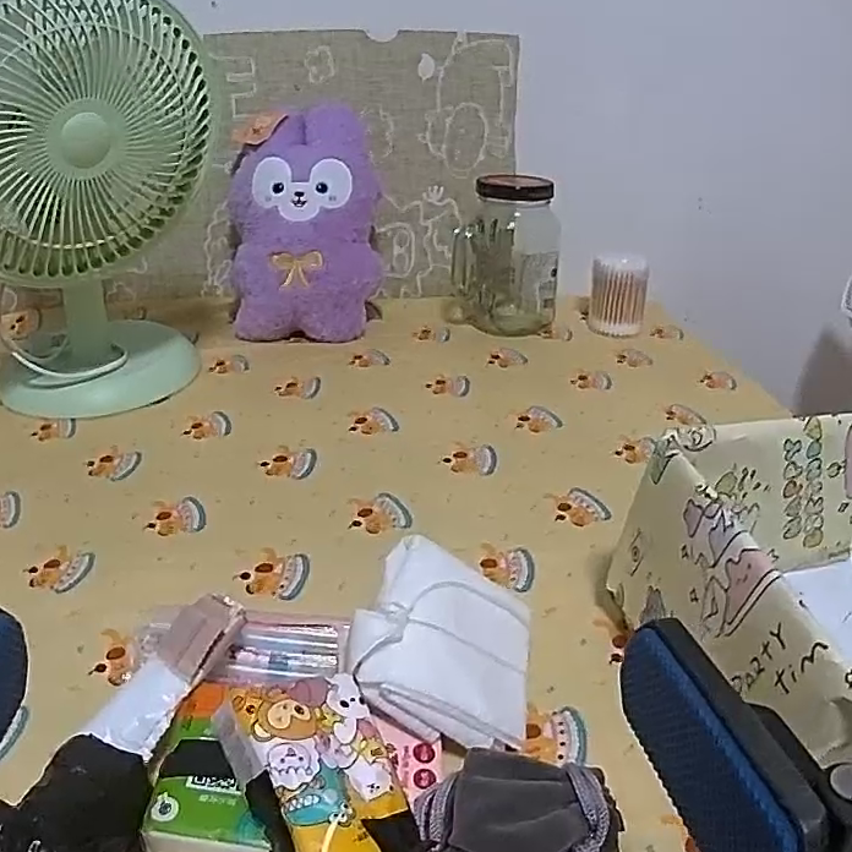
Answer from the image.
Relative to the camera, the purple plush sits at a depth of 0.645 metres.
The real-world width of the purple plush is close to 0.122 metres.
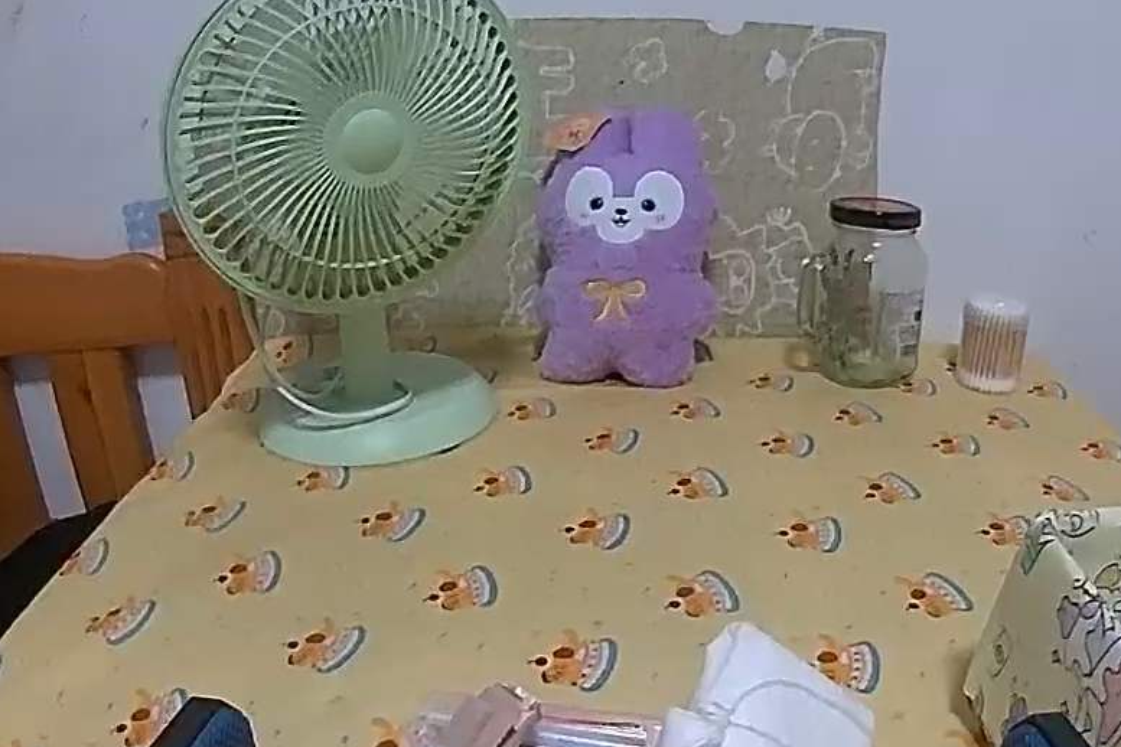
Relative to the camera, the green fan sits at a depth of 0.424 metres.
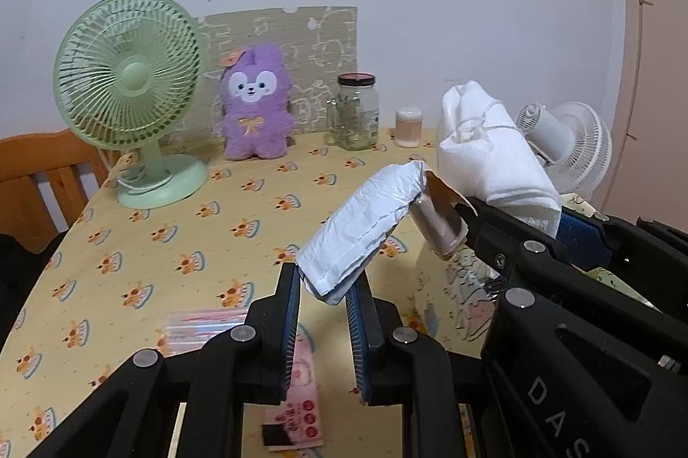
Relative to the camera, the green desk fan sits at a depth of 0.314 metres.
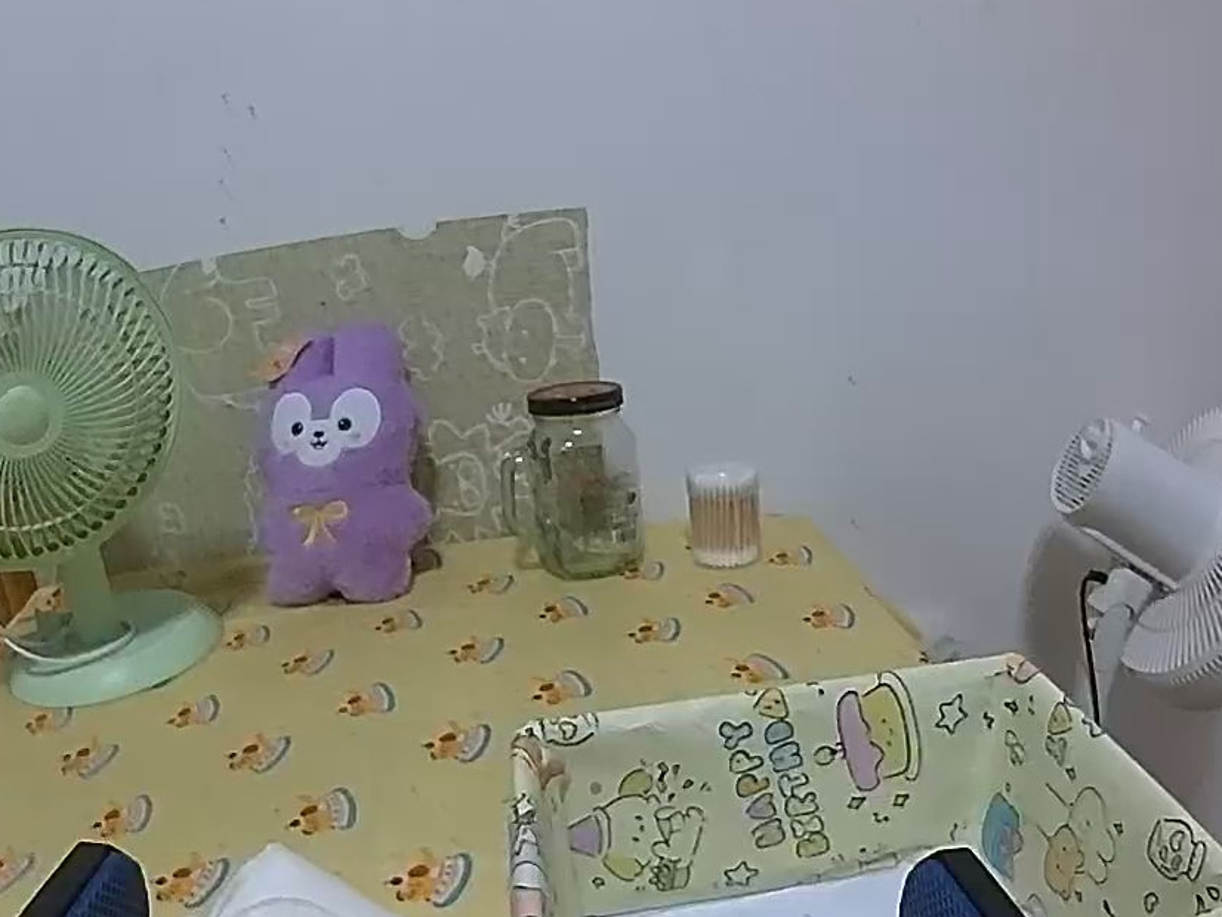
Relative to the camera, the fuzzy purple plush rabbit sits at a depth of 0.671 metres.
